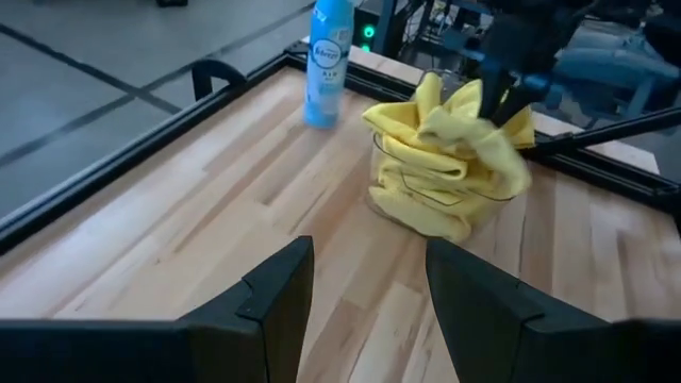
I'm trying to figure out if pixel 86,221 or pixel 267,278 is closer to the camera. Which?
pixel 267,278

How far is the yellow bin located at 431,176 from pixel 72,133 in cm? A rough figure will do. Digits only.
199

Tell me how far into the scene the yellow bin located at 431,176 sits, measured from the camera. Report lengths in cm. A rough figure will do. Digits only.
39

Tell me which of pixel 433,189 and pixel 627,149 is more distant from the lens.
pixel 627,149

